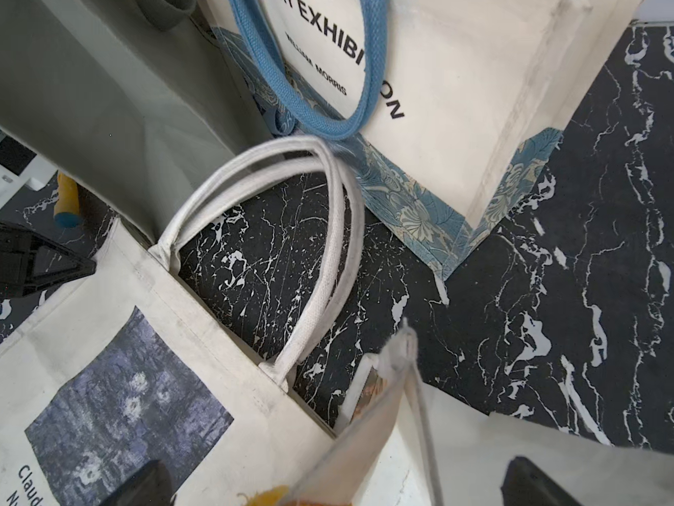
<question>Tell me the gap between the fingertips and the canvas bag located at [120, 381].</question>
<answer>Around 0.344 m to the canvas bag located at [120, 381].</answer>
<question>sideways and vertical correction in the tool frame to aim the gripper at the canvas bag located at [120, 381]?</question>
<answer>In the tool frame, pointing the fingers straight at the canvas bag located at [120, 381] calls for a shift of 0.227 m left and 0.155 m down.</answer>
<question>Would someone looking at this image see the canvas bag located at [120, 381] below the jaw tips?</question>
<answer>No.</answer>
